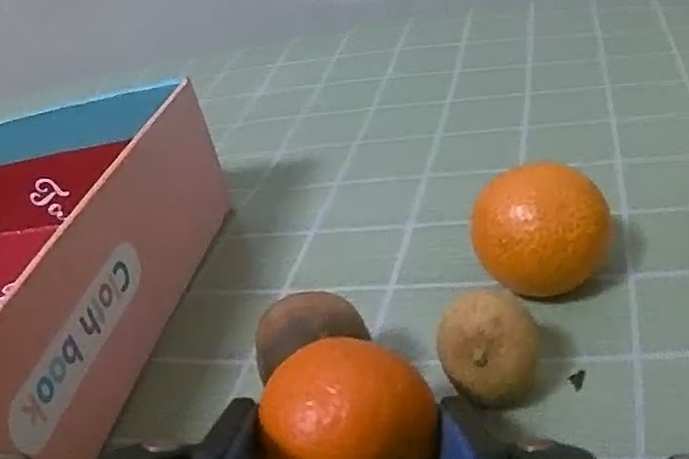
If the smaller orange fruit at [540, 227] got shoved away from the brown fruit at [298, 319], would it move to the right from the camera's view? Answer: yes
If the image is split into two equal columns numbered 0 and 1 from the left, which holds the smaller orange fruit at [540, 227], column 1 or column 0? Answer: column 1
Which of the brown fruit at [298, 319] or the smaller orange fruit at [540, 227] sits with a smaller gap to the image's upper border? Answer: the smaller orange fruit
Cutting away the image from the bottom up, is the smaller orange fruit at [540, 227] gone before the brown fruit at [298, 319]? Answer: no
